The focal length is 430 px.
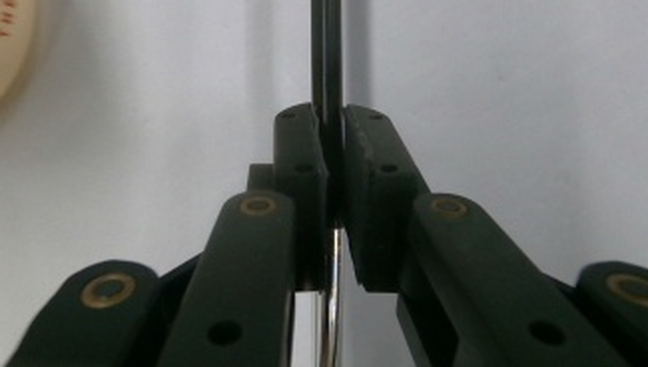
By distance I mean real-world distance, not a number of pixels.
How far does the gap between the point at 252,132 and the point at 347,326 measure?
0.230 ft

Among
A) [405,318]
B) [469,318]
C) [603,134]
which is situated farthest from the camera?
[603,134]

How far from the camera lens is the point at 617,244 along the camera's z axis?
138mm

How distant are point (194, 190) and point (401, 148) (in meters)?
0.077

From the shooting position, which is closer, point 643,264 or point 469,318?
point 469,318

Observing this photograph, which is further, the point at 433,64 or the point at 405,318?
the point at 433,64

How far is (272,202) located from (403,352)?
0.086m

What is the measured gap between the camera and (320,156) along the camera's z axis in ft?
0.306

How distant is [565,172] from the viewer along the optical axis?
13.8cm

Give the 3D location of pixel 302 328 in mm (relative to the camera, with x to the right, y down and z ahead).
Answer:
(-7, 46, 138)

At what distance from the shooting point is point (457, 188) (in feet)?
0.456

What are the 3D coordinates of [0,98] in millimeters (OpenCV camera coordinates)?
(-111, -29, 143)

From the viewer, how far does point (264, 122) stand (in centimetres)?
14.0

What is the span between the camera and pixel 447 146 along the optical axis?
13.9 cm

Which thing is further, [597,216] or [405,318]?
[597,216]

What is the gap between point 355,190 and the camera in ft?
0.309

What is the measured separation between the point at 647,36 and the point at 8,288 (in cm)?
22.4

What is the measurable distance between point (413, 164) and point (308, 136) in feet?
0.083

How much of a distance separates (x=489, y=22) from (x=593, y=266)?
9.4 cm

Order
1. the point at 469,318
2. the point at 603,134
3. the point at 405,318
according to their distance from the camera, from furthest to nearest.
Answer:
the point at 603,134 → the point at 405,318 → the point at 469,318

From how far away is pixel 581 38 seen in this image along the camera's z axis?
0.451ft

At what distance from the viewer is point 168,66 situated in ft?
0.462

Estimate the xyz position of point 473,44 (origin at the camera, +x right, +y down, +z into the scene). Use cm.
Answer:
(4.7, -4.4, 13.8)
